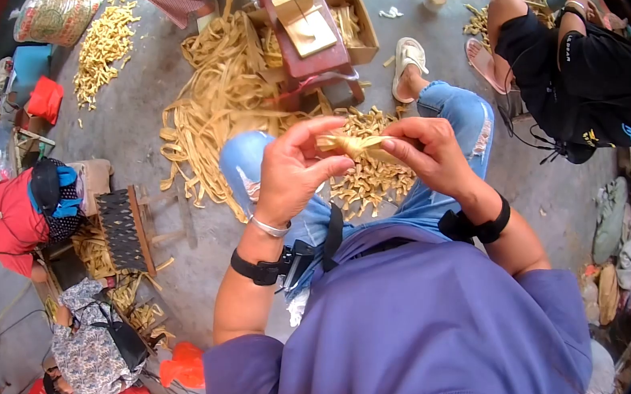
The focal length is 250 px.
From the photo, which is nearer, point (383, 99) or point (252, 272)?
point (252, 272)

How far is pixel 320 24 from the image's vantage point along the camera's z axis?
38.3 centimetres

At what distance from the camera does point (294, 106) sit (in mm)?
761

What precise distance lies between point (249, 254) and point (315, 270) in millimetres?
183

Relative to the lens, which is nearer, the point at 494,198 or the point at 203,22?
the point at 494,198

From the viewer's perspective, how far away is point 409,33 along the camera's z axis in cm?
76.2

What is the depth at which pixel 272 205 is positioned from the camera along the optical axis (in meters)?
0.26

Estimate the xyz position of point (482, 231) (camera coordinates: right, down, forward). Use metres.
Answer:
(0.220, 0.045, 0.266)

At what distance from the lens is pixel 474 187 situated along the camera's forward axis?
0.24 m

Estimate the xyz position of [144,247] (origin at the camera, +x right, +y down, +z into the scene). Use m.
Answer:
(-0.575, 0.174, 0.674)

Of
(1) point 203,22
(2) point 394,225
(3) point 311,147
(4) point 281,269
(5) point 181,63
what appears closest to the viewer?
(3) point 311,147

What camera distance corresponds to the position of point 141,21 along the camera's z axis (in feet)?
2.72

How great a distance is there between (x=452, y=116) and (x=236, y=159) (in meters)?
0.40

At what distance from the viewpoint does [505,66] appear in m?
0.55

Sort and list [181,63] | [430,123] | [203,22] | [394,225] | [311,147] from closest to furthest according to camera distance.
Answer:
1. [430,123]
2. [311,147]
3. [394,225]
4. [203,22]
5. [181,63]

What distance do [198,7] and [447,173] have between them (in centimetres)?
102.7

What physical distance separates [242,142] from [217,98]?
0.55 meters

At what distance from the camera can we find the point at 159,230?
102.9 cm

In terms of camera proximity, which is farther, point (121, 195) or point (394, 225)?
point (121, 195)

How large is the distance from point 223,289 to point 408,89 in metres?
0.75

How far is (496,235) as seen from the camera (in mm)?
259

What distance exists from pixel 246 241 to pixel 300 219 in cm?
16.5

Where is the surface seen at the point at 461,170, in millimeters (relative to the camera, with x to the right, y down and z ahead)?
(159, -28, 233)
